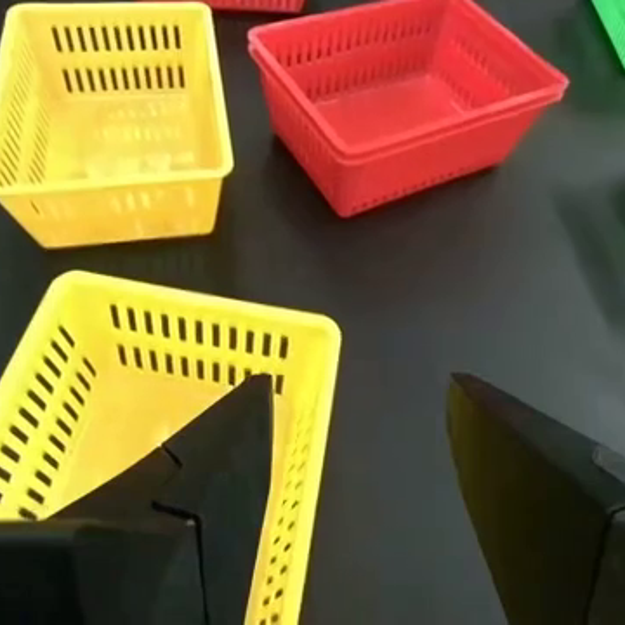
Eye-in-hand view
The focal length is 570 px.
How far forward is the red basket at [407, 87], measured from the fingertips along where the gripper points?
32.7 cm

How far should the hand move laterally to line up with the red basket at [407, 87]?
right by 4.6 cm

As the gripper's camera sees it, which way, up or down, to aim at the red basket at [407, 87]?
up

